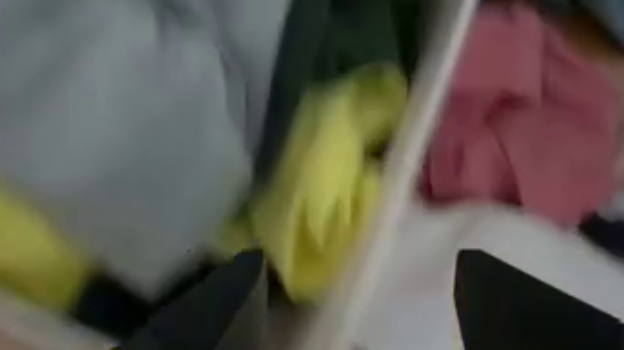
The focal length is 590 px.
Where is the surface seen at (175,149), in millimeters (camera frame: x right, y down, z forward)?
(-55, -10, 238)

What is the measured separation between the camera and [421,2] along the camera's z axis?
1.076 ft

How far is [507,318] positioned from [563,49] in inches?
17.49

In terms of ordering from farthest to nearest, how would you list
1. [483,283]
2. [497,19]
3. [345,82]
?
[497,19] → [345,82] → [483,283]

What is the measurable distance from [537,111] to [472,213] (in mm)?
114

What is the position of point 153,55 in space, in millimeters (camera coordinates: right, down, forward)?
(-62, -46, 228)

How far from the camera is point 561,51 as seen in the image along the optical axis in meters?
0.471

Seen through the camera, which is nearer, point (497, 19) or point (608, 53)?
point (497, 19)

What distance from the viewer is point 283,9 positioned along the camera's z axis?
25.3 cm

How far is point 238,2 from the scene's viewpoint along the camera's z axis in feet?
0.838

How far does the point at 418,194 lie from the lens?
435 mm

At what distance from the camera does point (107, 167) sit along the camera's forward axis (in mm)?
235

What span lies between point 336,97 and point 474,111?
7.33 inches

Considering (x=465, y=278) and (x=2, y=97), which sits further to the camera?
(x=2, y=97)

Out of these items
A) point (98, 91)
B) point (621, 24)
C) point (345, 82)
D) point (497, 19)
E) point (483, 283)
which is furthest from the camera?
point (621, 24)

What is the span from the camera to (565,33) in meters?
0.536

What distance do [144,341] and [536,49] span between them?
0.422 meters

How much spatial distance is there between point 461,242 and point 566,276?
78 mm

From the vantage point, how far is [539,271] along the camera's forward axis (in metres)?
0.378

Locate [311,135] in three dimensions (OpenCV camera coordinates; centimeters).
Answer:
(0.0, -1.8, 26.1)

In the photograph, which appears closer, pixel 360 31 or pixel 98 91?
pixel 98 91

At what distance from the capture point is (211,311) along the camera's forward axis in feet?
0.261

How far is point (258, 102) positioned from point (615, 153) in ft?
1.094
